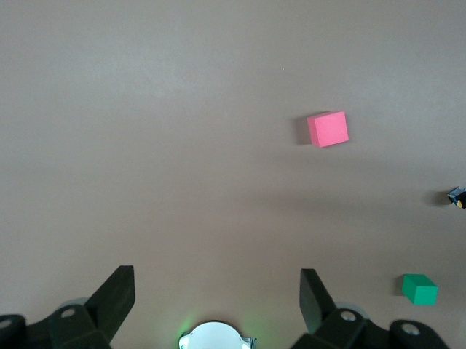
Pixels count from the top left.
> If this photo is mirrored horizontally, which side of the green cube seen at [418, 287] will the pink-red cube seen at [328, 126] be on, right or left? Answer in JSON.
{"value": "right"}
> If the image's left-right axis were kept as is, which side of the pink-red cube seen at [328, 126] would the green cube seen at [418, 287] be on: right or left? Answer in JSON.
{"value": "right"}
